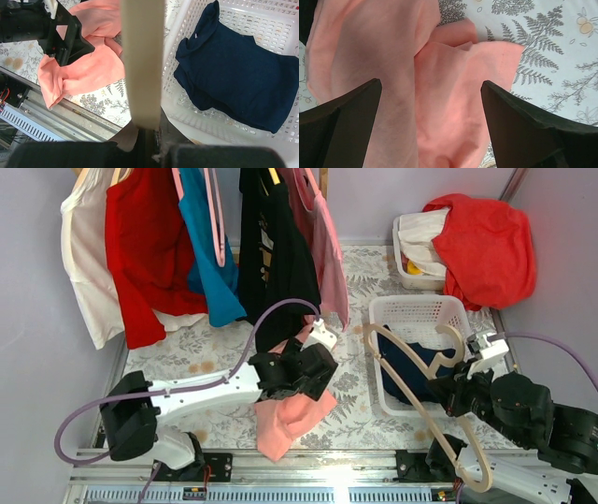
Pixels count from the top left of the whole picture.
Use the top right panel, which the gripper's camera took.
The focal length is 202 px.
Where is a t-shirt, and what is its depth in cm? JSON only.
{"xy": [396, 35], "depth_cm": 16.9}
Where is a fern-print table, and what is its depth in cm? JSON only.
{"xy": [556, 9], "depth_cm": 22.1}
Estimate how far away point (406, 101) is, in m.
0.163
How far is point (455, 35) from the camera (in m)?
0.210
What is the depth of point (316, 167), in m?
0.072
